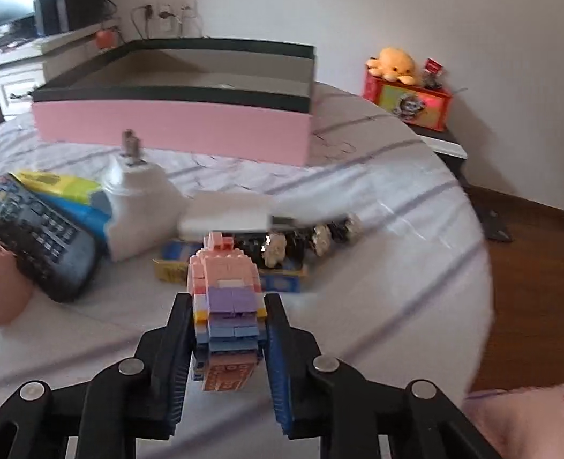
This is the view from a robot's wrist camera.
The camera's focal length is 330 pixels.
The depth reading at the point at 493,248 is 1340 mm.
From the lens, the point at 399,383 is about 136 mm away.
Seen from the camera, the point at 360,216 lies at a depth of 224 mm.
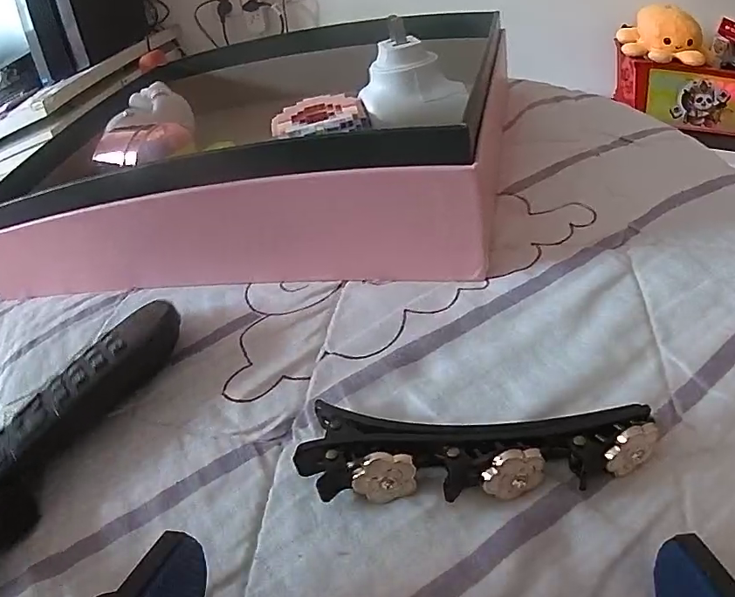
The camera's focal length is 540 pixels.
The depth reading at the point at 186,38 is 1287 mm.
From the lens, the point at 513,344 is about 161 mm away.
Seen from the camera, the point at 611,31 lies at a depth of 1078 mm.
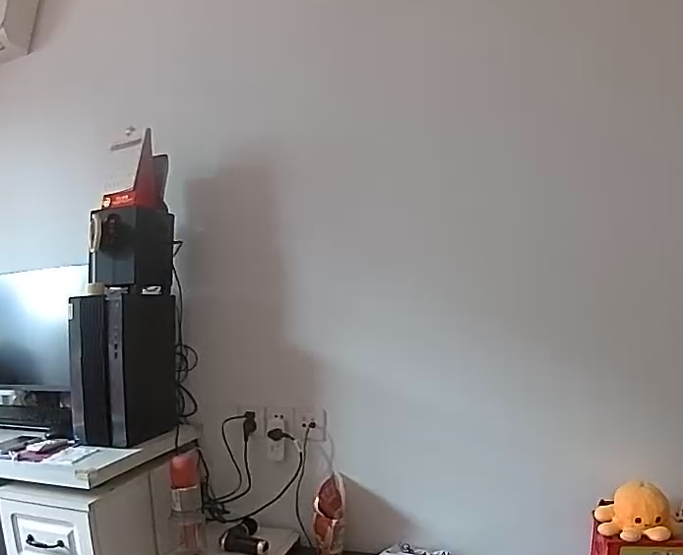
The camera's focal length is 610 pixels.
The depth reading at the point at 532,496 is 1444 mm.
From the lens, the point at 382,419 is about 1553 mm away.
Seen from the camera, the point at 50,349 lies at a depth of 1629 mm.
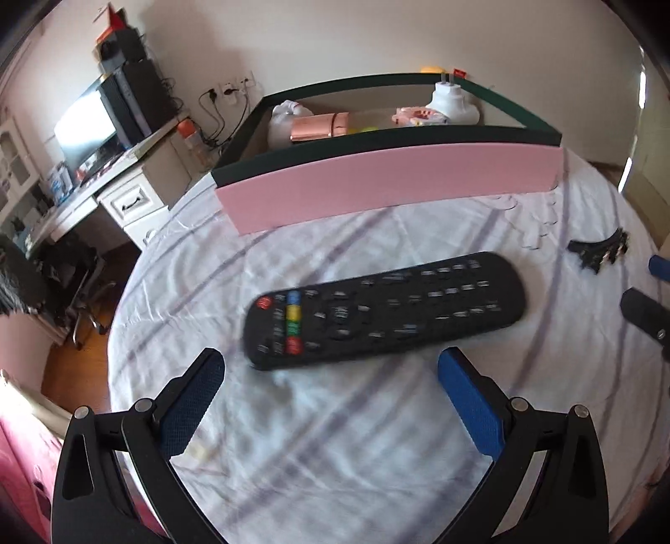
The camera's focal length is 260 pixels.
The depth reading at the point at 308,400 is 108 mm.
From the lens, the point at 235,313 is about 146 mm away.
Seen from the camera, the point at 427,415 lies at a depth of 93 mm.
